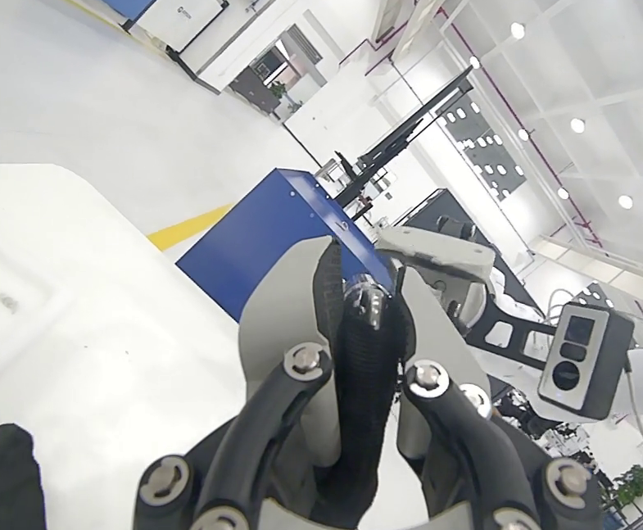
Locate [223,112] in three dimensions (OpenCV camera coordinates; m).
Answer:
(-1.453, -2.266, 6.085)

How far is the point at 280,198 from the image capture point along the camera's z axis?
702 mm

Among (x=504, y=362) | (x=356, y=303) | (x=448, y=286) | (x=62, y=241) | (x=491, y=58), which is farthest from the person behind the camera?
(x=491, y=58)

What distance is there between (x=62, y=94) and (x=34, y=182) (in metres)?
2.256

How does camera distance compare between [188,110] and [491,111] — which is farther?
[491,111]

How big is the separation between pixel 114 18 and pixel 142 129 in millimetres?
2674

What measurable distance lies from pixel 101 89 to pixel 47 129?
1.126 m

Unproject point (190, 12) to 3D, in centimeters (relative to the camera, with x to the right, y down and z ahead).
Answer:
(-168.9, -325.5, 526.5)

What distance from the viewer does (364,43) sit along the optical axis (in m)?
7.422

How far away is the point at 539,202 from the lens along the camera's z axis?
290.68 inches

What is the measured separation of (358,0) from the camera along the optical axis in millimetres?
7135

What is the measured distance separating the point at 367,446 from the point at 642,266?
8.634 meters

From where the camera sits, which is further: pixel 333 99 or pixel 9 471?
pixel 333 99

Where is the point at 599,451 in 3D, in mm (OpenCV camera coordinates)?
(4861, 3283, 6093)

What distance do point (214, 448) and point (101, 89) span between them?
11.107 feet

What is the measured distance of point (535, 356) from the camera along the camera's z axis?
0.266m

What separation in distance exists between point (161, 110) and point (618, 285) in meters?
7.591

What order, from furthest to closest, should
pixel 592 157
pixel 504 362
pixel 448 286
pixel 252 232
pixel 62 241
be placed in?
1. pixel 592 157
2. pixel 252 232
3. pixel 62 241
4. pixel 504 362
5. pixel 448 286

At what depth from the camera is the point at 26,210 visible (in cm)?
47.0

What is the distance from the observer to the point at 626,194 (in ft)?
19.147

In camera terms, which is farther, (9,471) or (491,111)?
(491,111)

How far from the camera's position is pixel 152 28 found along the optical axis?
5.062m

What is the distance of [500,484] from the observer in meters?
0.061
